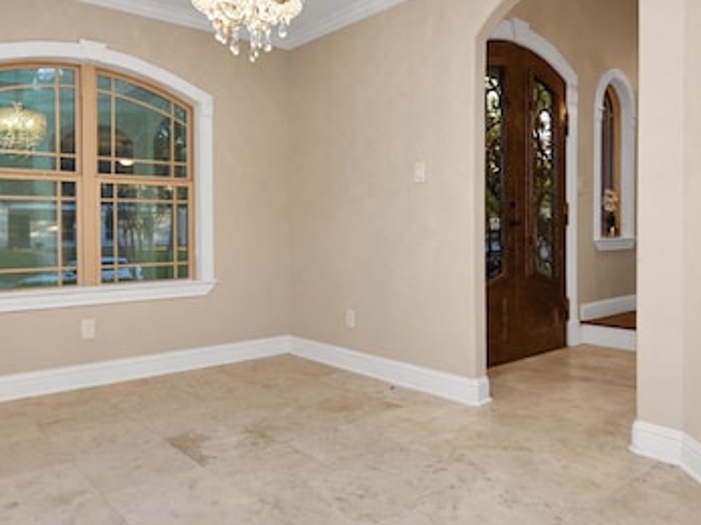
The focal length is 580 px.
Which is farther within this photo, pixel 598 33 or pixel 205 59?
pixel 598 33

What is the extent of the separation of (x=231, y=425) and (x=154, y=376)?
49.2 inches

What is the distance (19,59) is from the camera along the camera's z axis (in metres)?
3.63

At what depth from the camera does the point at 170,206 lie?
4.49 meters

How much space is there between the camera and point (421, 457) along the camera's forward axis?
2775 millimetres

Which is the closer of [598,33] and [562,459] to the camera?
[562,459]

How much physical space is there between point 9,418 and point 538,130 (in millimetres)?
4244

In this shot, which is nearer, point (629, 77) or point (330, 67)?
point (330, 67)

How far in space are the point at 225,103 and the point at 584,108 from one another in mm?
3163

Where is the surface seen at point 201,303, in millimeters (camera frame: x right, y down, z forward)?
(-1163, 310, 4504)

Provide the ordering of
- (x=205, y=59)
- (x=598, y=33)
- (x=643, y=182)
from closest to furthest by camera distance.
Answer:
(x=643, y=182) < (x=205, y=59) < (x=598, y=33)

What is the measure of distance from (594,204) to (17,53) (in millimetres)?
4783

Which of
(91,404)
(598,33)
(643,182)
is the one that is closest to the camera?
(643,182)

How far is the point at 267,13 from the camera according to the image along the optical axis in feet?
8.78

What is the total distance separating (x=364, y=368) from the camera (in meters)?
4.30

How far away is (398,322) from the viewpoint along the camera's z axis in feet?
13.3

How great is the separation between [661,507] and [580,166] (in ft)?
11.5

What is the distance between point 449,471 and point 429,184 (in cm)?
183

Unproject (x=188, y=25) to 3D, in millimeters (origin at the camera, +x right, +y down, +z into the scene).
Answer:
(-1230, -1806, 4275)

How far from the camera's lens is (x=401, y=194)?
3.99 m

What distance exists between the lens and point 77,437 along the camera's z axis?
303cm

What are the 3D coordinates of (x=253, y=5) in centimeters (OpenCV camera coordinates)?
(-45, -120, 263)

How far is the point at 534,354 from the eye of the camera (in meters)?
4.77
